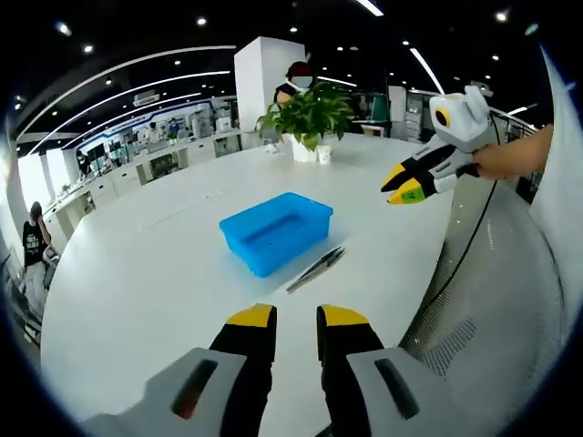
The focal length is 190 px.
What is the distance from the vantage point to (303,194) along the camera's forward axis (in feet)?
1.69

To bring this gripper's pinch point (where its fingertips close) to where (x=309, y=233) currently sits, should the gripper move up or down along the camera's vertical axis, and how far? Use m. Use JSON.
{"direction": "up", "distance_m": 0.037}

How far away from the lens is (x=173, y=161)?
2.94 m

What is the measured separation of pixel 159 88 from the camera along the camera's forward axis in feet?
11.07

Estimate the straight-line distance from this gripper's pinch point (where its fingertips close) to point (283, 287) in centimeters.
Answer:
14.6

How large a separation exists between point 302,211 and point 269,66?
10.964ft

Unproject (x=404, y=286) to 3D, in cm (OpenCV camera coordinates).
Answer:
(15.6, 9.5, 23.3)

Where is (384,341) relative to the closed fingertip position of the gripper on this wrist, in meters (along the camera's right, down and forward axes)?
(0.098, 0.080, 0.053)

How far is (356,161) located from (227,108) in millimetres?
5408

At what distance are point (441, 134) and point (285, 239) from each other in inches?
10.81

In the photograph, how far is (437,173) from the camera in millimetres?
183

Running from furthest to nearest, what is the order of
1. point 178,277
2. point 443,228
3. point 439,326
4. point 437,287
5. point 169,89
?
point 169,89
point 443,228
point 178,277
point 437,287
point 439,326

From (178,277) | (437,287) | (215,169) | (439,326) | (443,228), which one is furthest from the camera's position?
(215,169)

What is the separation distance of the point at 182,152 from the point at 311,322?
308.7 cm

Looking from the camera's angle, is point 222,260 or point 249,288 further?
point 222,260

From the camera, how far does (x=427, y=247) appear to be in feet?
0.96

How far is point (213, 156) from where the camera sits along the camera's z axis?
258.7cm

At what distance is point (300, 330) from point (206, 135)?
11.474 ft

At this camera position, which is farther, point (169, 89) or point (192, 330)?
point (169, 89)

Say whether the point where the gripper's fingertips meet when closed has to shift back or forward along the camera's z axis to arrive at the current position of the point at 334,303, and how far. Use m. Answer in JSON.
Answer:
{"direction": "forward", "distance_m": 0.111}

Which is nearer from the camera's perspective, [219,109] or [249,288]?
[249,288]

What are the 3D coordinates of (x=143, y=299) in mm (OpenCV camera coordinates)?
(-248, 131, 221)

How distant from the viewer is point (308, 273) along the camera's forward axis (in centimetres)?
27.0

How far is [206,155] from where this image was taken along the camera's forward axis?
8.211 feet

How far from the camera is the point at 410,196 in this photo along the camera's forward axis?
0.686ft

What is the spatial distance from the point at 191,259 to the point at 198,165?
856 millimetres

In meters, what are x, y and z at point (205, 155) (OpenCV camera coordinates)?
(-1.316, -0.950, 2.491)
